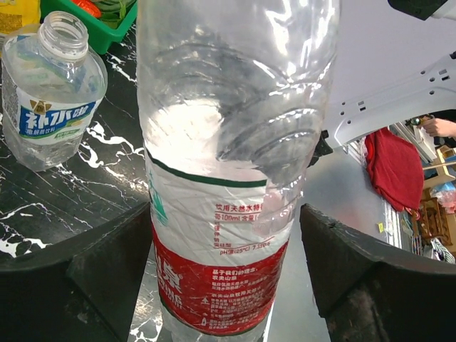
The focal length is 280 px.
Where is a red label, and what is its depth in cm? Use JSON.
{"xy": [217, 299], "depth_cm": 10.1}
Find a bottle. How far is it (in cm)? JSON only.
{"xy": [54, 78], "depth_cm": 20.5}
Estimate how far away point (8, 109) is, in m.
0.242
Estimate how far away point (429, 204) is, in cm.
315.0
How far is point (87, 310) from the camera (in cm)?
8.2
